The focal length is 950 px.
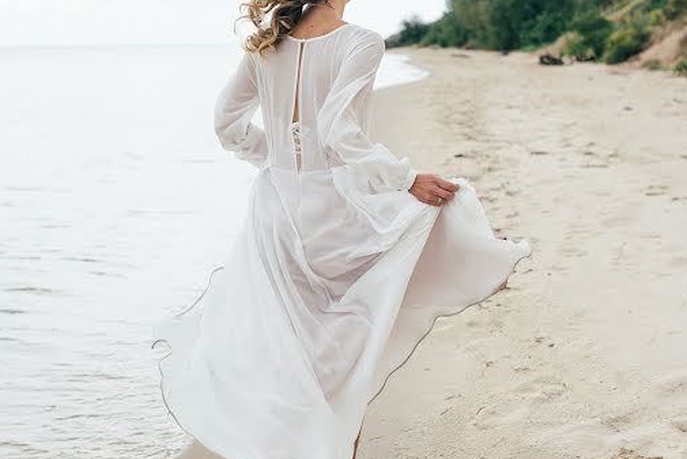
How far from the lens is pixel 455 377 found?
14.2ft

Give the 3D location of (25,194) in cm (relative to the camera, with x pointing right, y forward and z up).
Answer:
(-375, 1145, 42)

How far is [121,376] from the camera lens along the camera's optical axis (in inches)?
195

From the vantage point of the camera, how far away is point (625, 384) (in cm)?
381

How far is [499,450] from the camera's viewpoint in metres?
3.51

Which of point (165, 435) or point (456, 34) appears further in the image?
point (456, 34)

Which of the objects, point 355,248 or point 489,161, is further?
point 489,161

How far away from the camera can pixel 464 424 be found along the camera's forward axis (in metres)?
3.83

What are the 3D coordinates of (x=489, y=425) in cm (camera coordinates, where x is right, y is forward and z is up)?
(58, 375, -78)

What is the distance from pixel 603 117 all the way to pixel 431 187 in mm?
9861

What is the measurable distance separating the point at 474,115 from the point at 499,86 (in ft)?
19.7

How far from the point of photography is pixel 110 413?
4.46 metres

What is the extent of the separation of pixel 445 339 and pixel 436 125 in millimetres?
8453

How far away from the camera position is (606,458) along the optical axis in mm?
3235

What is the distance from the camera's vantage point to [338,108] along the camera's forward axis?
2.73 meters

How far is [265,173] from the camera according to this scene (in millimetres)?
3016

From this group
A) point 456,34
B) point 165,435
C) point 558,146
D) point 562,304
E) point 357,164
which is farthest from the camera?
point 456,34

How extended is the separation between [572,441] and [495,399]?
0.59 m

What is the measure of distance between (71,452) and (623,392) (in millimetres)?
2307

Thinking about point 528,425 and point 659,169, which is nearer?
point 528,425

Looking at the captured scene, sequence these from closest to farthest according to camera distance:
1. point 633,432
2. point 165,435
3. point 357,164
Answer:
point 357,164
point 633,432
point 165,435

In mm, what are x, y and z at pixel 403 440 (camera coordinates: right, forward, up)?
(244, 3811, -854)

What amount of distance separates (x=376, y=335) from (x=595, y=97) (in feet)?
43.2
